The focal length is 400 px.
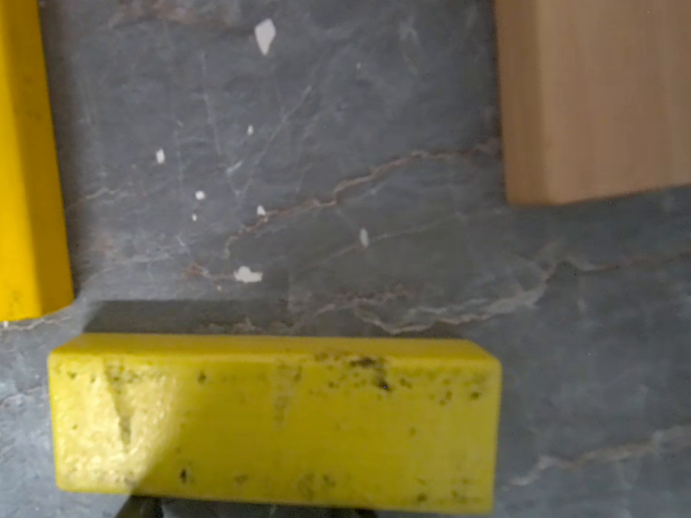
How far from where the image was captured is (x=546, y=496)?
0.340ft

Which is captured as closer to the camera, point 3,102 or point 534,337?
point 3,102

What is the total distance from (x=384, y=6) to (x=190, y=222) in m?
0.058

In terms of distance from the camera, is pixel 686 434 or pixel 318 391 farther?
pixel 686 434

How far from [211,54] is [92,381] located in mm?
68

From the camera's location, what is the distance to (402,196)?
9.2 centimetres

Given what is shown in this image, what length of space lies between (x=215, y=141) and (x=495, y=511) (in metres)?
0.102

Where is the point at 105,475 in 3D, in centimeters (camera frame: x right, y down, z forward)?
(-4.8, 4.1, 7.2)

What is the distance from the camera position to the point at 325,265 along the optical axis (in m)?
0.091

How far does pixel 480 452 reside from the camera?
0.082 meters

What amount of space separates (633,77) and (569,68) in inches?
0.41

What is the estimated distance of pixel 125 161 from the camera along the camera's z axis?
0.271ft

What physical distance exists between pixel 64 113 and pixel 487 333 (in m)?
0.105

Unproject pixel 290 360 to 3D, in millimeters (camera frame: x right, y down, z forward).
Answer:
(-11, 18, 75)

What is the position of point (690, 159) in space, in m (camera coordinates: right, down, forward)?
(0.056, -0.015, 0.085)

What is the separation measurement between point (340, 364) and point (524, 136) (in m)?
0.052

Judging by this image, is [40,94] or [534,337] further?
[534,337]

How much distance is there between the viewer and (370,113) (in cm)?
9.0

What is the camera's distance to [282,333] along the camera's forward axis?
91 millimetres

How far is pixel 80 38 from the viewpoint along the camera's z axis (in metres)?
0.079

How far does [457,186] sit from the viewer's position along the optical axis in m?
0.094
